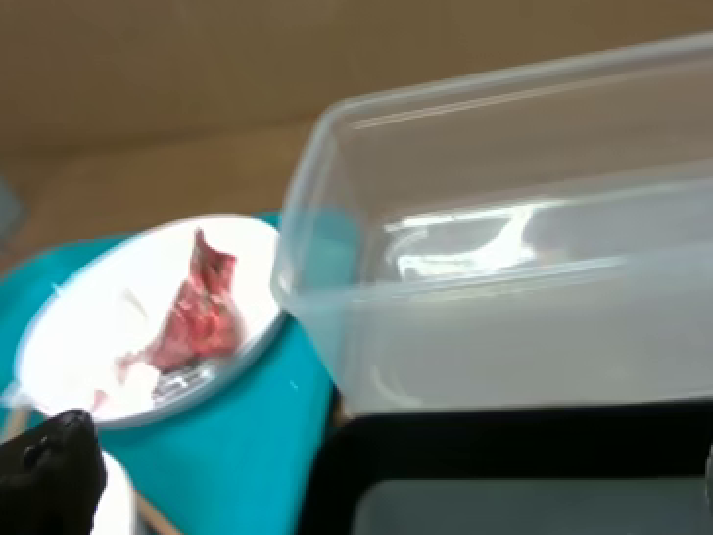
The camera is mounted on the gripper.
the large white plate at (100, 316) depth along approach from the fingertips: 28.4 cm
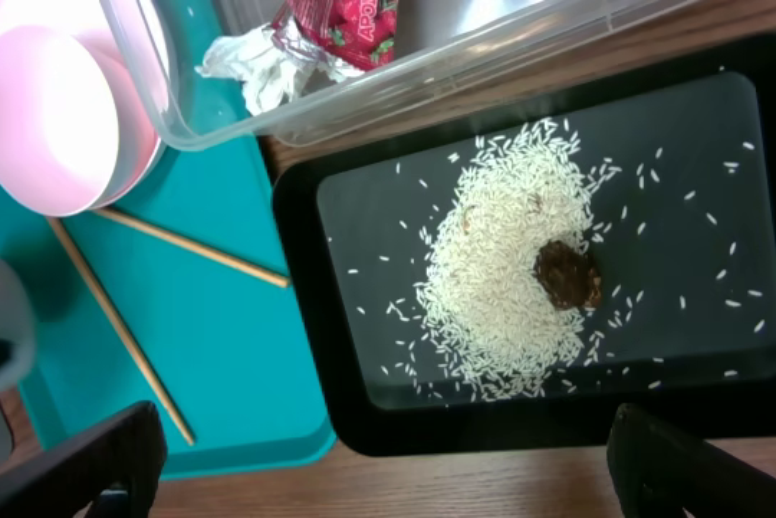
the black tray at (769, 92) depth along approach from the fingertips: 16.7 cm
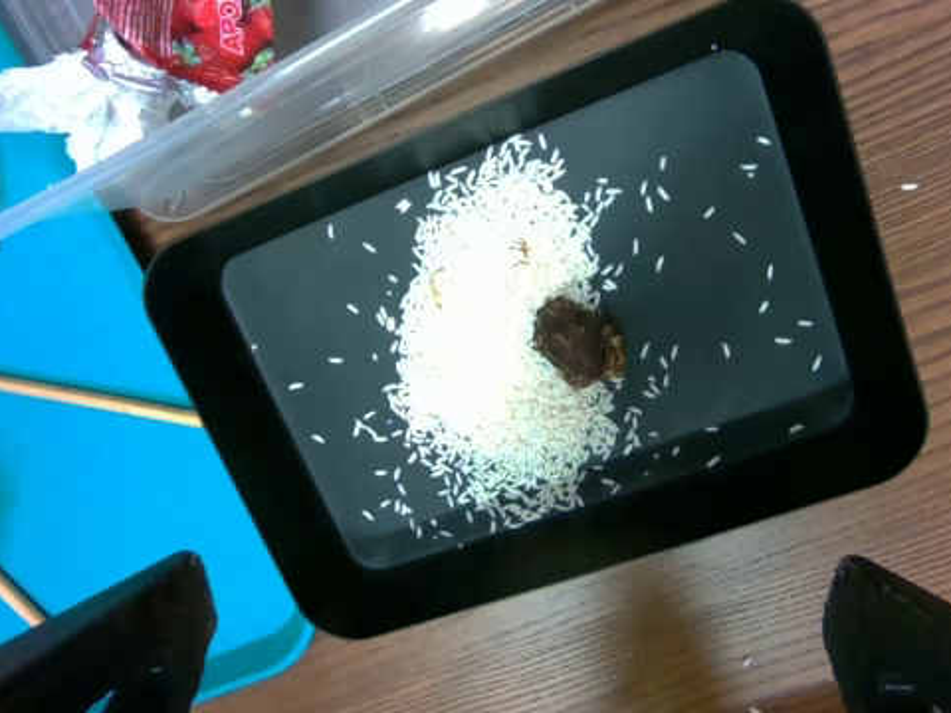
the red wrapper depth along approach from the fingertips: 16.9 cm
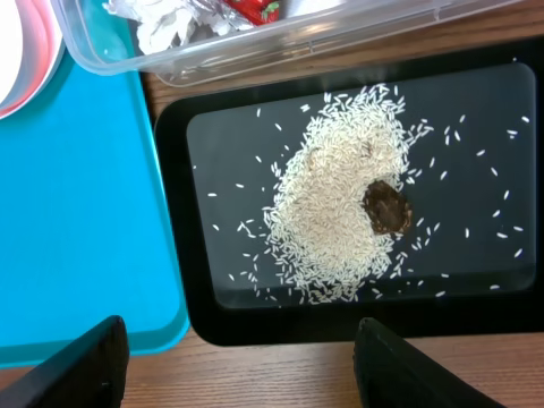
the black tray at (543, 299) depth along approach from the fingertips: 13.9 cm
